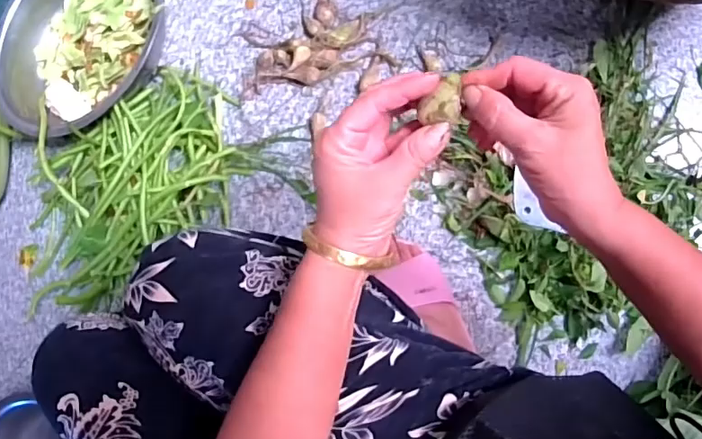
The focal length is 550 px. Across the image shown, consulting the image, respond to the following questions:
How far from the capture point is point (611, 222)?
0.945 ft

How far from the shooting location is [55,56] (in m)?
0.790

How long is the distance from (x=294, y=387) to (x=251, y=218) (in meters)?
0.456

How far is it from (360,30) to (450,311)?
1.295ft

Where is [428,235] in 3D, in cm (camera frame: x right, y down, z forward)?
(10.0, 2.1, 71.2)

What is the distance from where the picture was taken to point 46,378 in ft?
1.173

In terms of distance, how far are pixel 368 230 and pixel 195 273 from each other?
0.433 feet

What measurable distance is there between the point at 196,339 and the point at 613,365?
55.6 cm

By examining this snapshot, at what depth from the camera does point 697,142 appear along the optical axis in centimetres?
65.1

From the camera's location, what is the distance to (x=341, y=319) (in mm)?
341

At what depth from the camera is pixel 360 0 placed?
29.23 inches

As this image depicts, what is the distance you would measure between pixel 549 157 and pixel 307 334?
174mm

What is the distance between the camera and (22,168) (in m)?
0.819

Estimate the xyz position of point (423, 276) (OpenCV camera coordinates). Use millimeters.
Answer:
(89, 69, 667)

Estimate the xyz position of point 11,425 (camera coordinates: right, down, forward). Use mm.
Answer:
(-555, 344, 734)

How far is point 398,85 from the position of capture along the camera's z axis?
0.315m

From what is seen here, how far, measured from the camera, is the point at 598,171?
0.288 metres
